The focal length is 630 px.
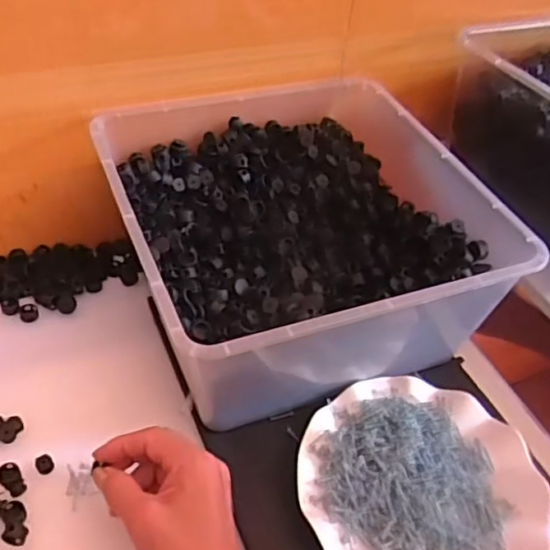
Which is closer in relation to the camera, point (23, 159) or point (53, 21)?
point (53, 21)

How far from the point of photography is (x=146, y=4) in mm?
522

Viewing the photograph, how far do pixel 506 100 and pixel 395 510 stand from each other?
41.2 centimetres

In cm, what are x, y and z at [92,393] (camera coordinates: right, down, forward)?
(-15.7, 10.2, 53.6)

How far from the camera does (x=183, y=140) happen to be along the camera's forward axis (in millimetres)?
617

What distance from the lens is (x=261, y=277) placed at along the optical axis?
0.566m

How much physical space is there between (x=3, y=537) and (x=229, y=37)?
0.450m

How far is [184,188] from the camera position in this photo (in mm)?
609

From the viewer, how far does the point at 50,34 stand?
516 millimetres

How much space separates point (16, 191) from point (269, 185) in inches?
9.55

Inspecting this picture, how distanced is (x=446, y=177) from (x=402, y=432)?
0.237 meters

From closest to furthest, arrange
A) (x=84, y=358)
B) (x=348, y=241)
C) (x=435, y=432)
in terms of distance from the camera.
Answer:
(x=435, y=432) < (x=84, y=358) < (x=348, y=241)

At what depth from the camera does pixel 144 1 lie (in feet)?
1.701

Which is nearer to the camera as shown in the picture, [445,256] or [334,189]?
[445,256]

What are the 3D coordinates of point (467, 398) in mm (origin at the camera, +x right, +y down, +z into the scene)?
(159, 102, 527)

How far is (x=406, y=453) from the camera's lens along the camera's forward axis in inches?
18.99

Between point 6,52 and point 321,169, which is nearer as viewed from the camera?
point 6,52

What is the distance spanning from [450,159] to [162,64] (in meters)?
0.272

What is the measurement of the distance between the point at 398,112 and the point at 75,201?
33.3cm

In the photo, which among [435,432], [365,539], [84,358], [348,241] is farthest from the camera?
[348,241]

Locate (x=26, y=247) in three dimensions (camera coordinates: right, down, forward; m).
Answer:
(-0.257, -0.029, 0.646)

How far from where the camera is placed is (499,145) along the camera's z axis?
673 mm

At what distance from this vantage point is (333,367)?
530mm
